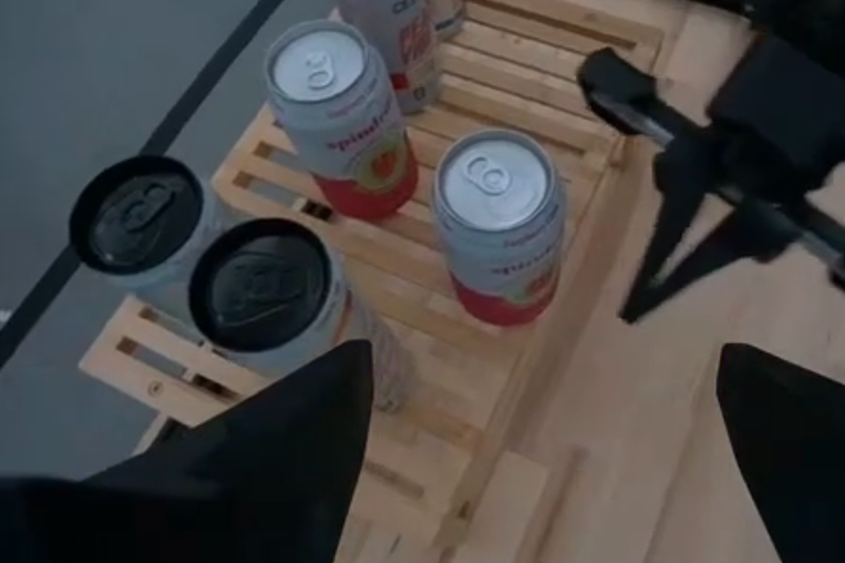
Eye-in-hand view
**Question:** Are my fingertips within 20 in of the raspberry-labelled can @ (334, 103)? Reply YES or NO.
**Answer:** YES.

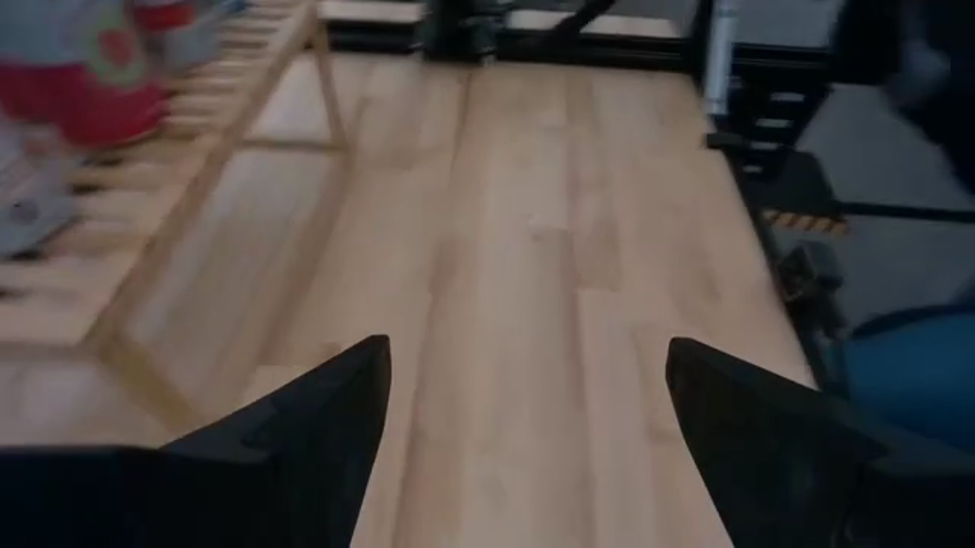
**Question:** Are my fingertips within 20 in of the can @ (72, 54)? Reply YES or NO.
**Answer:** YES.

